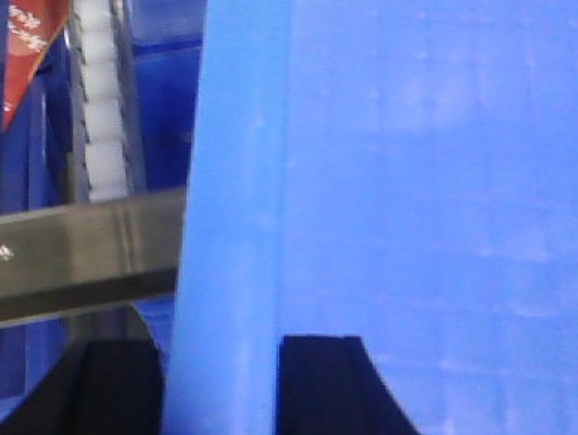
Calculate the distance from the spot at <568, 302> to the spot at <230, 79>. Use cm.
18.1cm.
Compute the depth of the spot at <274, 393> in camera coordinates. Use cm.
10.2cm.
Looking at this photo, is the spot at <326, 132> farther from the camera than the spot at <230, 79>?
Yep.
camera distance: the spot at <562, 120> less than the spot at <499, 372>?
Nope.
